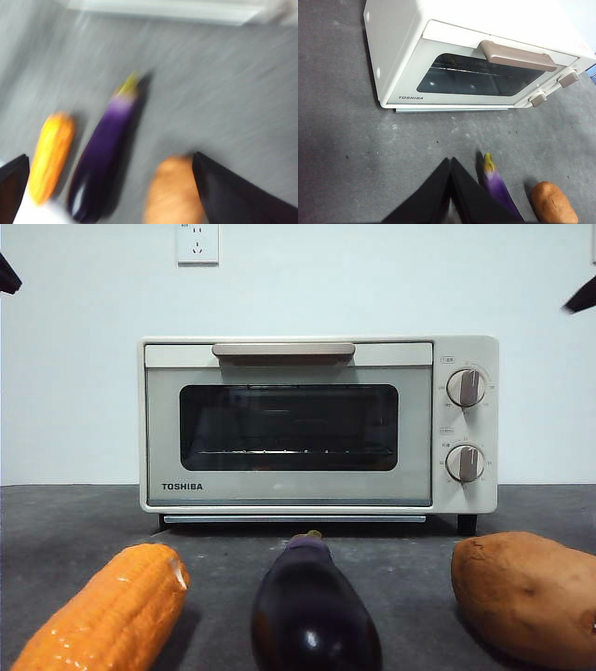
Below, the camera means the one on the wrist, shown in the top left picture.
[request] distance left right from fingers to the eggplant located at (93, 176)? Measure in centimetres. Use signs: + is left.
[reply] +2.1
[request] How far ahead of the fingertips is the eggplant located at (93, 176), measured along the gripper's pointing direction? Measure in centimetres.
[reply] 16.2
